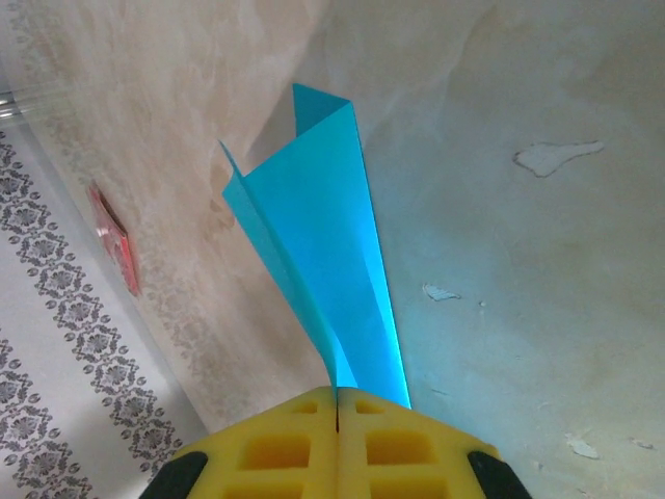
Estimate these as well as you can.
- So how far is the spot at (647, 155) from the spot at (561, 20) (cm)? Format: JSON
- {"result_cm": 2.8}
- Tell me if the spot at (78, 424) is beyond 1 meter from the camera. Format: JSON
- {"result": false}
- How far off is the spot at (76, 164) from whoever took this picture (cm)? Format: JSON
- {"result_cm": 49.0}
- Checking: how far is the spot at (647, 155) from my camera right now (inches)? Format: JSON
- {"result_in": 2.7}
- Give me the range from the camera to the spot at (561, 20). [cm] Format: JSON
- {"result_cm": 7.0}
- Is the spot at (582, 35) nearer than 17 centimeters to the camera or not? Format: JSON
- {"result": true}
